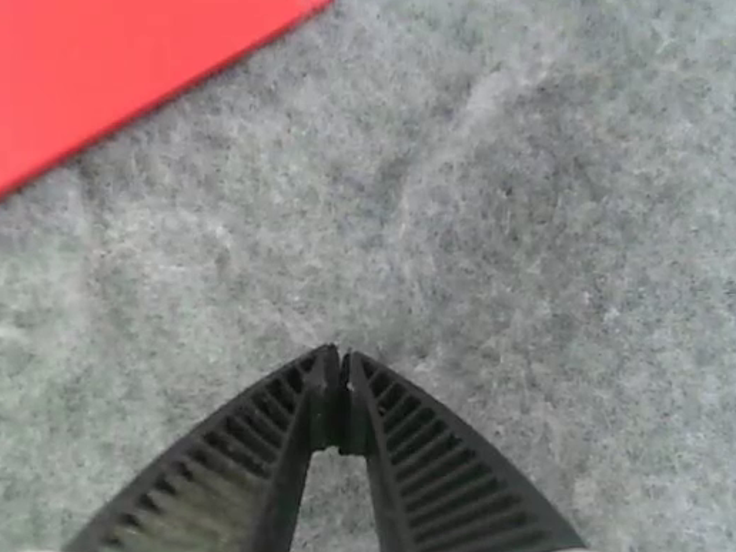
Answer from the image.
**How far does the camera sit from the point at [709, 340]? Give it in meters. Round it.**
around 0.16 m

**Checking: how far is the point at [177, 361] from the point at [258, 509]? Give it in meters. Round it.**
around 0.06 m

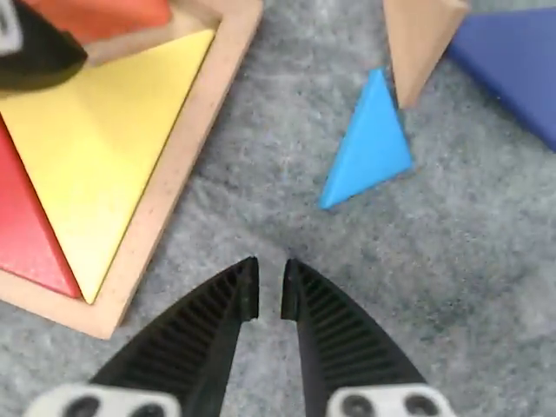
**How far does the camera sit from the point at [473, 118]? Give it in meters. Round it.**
around 0.14 m

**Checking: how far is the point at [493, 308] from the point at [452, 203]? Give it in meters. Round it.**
around 0.04 m

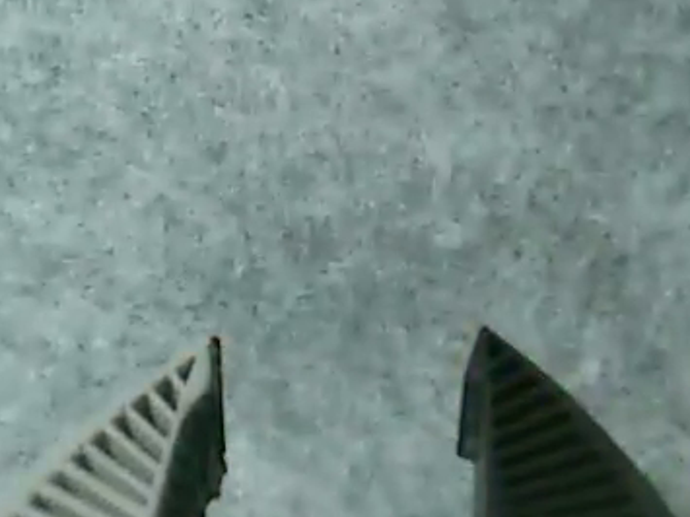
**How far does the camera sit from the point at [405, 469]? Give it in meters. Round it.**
around 0.16 m

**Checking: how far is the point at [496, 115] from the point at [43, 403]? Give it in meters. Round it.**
around 0.10 m

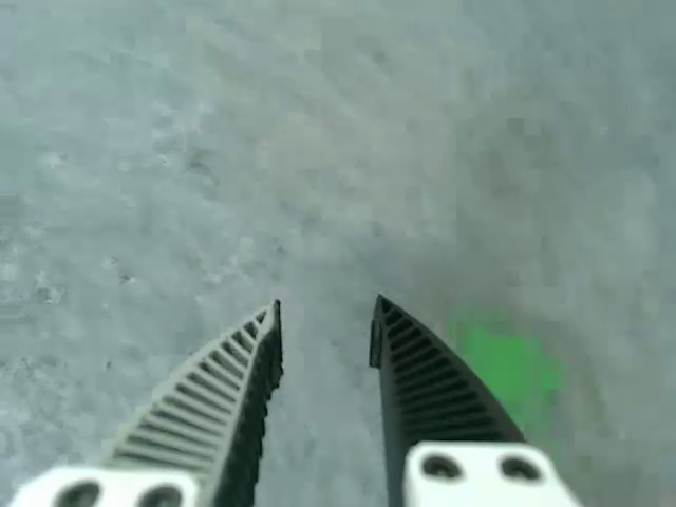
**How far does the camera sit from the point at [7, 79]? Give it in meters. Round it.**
around 0.19 m

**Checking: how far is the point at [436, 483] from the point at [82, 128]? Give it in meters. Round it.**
around 0.19 m

